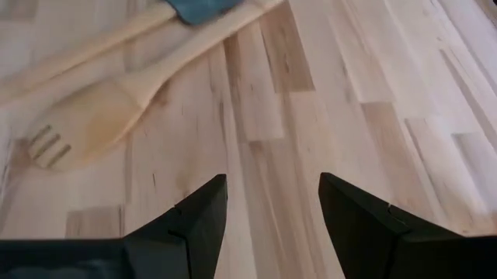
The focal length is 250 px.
Compared with panning left, does panning the camera right carry less or more chance of the wooden handle located at (18, 86) blocking the middle of the view?
Answer:
Less
The wooden handle located at (18, 86) sits toward which compass direction, east or west, if this photo was taken with the camera level and looking south?
Answer:
East
